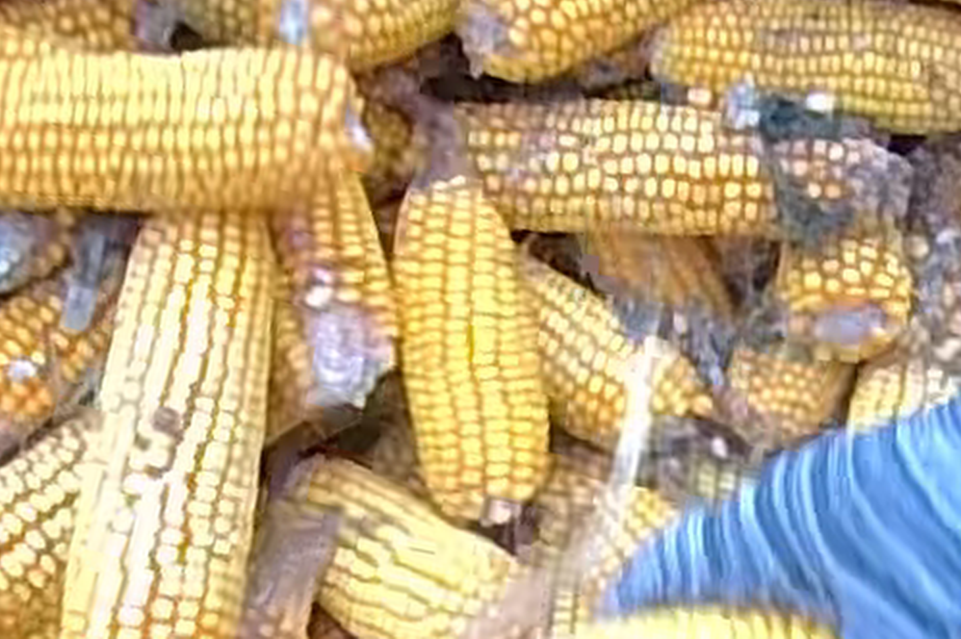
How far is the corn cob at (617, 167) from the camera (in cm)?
56.7
